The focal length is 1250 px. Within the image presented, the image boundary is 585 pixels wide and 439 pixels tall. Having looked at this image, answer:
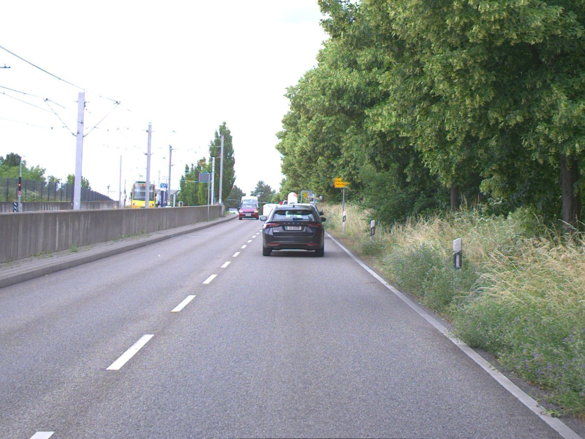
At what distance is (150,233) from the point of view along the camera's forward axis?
47536 millimetres

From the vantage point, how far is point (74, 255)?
30.7m

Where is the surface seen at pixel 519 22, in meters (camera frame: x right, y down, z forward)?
(2.79, -2.40, 15.35)

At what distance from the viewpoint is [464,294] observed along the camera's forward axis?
51.5 ft

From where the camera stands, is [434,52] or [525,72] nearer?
[434,52]

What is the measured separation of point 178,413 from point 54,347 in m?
4.37

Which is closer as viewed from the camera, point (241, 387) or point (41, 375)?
point (241, 387)

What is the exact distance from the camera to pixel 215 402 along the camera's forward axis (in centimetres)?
966

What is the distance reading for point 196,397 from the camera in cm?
981

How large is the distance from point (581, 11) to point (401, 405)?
9527 millimetres

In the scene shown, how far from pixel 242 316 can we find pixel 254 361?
447 centimetres

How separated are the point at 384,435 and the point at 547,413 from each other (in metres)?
1.40

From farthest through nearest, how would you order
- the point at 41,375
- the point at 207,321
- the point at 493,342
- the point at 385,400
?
the point at 207,321
the point at 493,342
the point at 41,375
the point at 385,400

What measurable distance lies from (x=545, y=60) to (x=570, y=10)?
7.47 feet

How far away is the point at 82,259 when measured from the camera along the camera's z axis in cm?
2953

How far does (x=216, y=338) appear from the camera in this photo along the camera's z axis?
1388 cm

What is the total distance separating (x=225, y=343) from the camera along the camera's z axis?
44.8 feet

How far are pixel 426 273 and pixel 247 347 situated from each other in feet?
22.8

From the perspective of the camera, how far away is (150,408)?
9.31m

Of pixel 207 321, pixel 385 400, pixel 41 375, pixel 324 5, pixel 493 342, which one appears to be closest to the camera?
pixel 385 400

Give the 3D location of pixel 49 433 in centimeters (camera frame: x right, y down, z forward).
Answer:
(-162, 142, 837)

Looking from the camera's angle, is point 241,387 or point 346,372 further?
point 346,372

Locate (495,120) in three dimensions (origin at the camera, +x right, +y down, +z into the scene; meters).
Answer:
(2.89, -1.39, 17.76)
